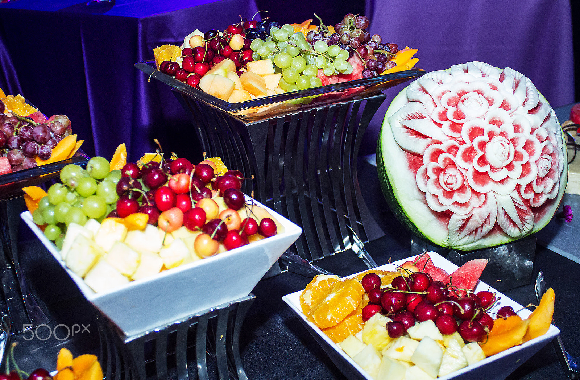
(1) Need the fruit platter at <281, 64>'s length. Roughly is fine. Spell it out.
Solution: forty-two centimetres
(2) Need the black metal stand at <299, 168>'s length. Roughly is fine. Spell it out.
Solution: forty-one centimetres
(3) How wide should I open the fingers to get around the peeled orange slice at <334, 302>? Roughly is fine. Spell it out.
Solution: eight centimetres
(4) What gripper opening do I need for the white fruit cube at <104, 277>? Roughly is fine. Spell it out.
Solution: three centimetres
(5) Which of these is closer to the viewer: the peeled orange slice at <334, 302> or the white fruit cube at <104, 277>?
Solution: the white fruit cube
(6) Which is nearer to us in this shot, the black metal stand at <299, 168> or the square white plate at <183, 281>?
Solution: the square white plate
